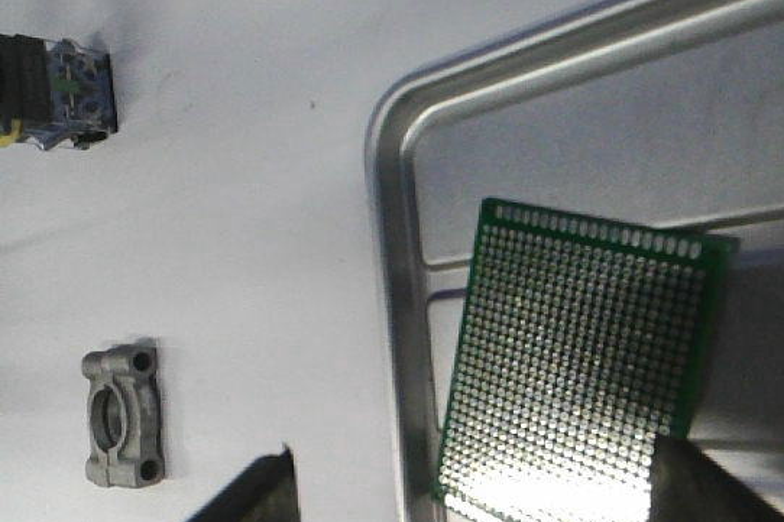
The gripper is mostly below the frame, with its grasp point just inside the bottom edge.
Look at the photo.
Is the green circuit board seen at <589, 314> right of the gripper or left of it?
Easy: right.
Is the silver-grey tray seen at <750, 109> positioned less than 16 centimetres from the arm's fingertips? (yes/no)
Yes.
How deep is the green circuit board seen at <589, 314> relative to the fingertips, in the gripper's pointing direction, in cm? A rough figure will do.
Around 5 centimetres to go.
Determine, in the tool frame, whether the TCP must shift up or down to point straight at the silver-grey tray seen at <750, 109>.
Shift up.
